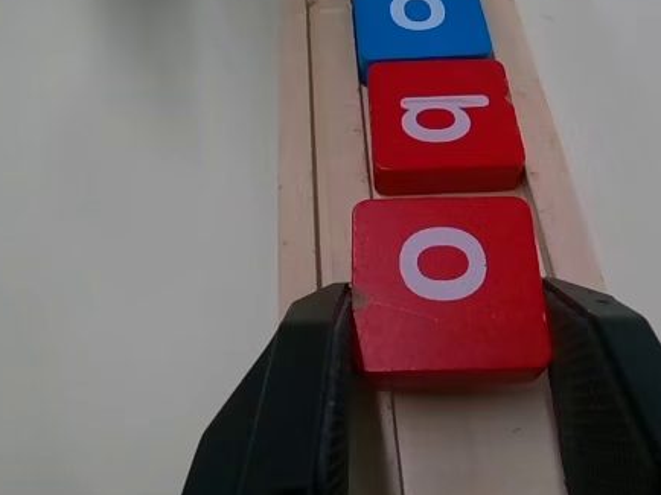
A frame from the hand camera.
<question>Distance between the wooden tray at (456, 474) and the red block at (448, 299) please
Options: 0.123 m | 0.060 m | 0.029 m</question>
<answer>0.029 m</answer>
